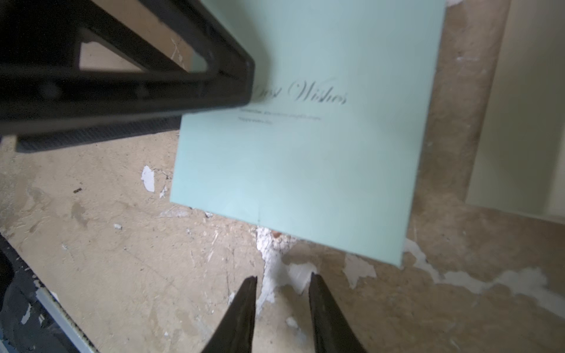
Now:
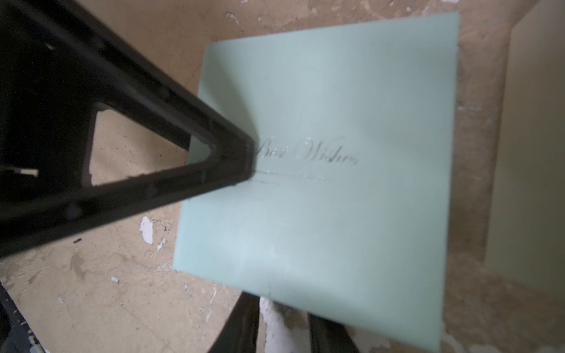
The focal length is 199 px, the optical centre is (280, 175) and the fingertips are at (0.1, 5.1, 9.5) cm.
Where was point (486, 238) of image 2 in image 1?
[470, 179]
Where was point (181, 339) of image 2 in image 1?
[184, 277]
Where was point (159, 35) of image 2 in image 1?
out of view
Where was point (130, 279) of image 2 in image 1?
[133, 225]
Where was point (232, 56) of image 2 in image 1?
out of view
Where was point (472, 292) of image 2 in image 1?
[452, 227]
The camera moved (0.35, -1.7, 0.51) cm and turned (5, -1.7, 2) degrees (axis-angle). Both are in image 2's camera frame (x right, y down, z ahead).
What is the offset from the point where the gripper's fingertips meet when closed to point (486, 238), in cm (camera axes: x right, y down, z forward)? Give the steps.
Same point in image 1: (470, 179)
Lens distortion: small, but non-square pixels can throw off triangulation
Depth by eye ~ 7.9 cm
Right of the camera ~ 8.2 cm
Down from the camera ~ 2.3 cm
Offset = (right, down, depth) - fingertips = (8.2, 2.3, 7.9) - (0.1, 5.1, 9.5) = (8.1, -2.8, -1.6) cm
Would closing now pinch that exact spot? no
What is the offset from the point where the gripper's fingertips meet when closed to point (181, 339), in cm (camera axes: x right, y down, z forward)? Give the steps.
Same point in image 1: (184, 277)
Lens distortion: small
With the camera's turn undone = (184, 277) rotated by (-5, 1.7, -2) degrees = (191, 302)
Shift in y = 302 - 339 = -37 px
Pixels from centre = 302 - 175 = 127 px
Depth = (focal length * move down - pixels from centre * move ahead) / shift = (199 * (-1.7) - 127 * 0.51) / (-37) = (-338.3 - 64.77) / (-37) = -403.07 / (-37) = 10.9 cm
Right of the camera ~ -5.5 cm
Down from the camera ~ 8.4 cm
Offset = (right, down, depth) - fingertips = (-5.5, 8.4, 10.9) - (0.1, 5.1, 9.5) = (-5.6, 3.3, 1.4) cm
Would closing now pinch that exact spot? no
